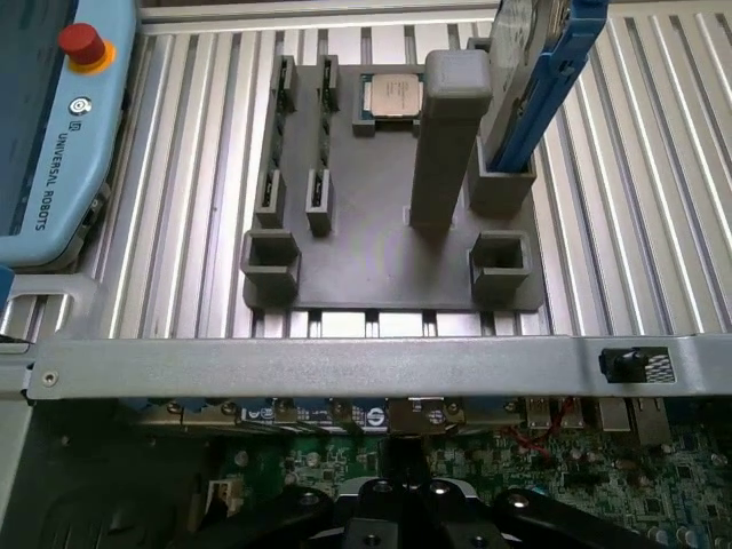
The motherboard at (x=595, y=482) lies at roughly 248mm from the camera.
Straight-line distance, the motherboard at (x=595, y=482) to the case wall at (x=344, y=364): 201mm.
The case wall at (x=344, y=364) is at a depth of 126mm.
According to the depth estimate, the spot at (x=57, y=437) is 139mm from the camera.
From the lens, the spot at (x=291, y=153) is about 353mm away.
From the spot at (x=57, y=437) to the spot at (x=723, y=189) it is 442mm.
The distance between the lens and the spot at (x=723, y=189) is 344mm.
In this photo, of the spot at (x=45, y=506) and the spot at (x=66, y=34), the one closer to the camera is the spot at (x=45, y=506).
